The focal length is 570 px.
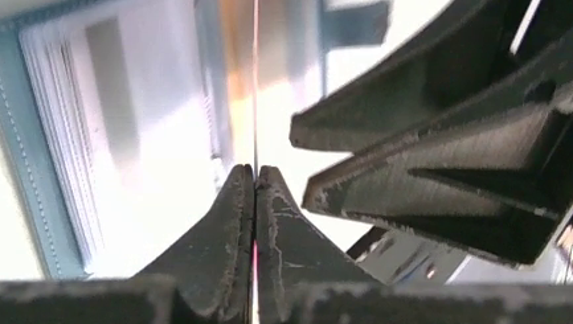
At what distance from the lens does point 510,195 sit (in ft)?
0.613

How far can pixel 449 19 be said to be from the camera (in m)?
0.212

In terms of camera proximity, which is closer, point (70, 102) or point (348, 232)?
point (70, 102)

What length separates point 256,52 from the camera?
235 millimetres

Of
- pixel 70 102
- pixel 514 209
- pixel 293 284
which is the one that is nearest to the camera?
pixel 293 284

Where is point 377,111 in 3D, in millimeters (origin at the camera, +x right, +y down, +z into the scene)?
(34, -19, 216)

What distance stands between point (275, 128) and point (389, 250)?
0.191 metres

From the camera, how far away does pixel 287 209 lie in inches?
4.34

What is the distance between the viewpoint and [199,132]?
0.732 ft

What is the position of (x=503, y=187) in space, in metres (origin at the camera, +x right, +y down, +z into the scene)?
(0.070, 0.008, 0.188)

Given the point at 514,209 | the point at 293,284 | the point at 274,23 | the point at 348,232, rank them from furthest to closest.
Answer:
the point at 348,232 → the point at 274,23 → the point at 514,209 → the point at 293,284

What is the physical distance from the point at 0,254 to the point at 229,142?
0.315 feet

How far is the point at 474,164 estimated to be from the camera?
0.613ft

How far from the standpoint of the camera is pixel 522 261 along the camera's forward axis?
0.644 ft

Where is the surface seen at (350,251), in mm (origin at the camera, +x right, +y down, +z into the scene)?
(41, 58, 381)

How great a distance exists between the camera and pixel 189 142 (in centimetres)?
22.1

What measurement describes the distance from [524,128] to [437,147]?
28 mm

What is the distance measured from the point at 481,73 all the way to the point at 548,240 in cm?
6.4

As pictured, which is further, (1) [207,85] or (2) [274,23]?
(2) [274,23]

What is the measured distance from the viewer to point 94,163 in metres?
0.190

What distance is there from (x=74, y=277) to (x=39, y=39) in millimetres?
93

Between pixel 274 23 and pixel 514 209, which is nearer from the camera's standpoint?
pixel 514 209

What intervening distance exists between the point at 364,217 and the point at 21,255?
0.388 feet
